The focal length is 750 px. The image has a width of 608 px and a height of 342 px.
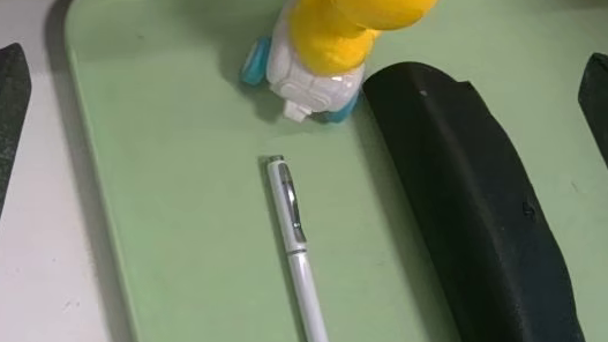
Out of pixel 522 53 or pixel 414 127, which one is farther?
pixel 522 53

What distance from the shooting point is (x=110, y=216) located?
1.033 feet

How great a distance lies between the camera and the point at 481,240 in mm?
356

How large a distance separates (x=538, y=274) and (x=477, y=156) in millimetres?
61

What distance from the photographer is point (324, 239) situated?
0.364 metres

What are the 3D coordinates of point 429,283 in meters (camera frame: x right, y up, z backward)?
(0.061, -0.054, -0.379)

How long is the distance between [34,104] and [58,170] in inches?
1.29

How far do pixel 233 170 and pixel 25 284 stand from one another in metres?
0.107

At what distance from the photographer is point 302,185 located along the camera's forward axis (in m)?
0.368

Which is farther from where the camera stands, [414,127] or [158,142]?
[414,127]

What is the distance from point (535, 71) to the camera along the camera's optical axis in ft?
1.522

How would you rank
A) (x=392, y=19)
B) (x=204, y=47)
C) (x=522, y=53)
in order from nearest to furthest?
(x=392, y=19)
(x=204, y=47)
(x=522, y=53)

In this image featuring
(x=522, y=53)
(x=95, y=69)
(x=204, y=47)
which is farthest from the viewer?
(x=522, y=53)

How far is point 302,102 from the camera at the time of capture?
0.358 meters

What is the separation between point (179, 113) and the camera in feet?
1.158

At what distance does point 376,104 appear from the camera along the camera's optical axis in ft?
1.270

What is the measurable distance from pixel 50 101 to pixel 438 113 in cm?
18.5

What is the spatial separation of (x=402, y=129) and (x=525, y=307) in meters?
0.100

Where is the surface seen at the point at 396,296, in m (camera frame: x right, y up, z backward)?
(0.043, -0.059, -0.369)

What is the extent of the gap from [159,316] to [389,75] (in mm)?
162

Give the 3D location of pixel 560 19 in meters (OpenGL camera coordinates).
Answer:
(0.165, 0.099, -0.489)

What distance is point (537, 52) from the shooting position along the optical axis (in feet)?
1.541

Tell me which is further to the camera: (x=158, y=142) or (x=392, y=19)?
(x=158, y=142)
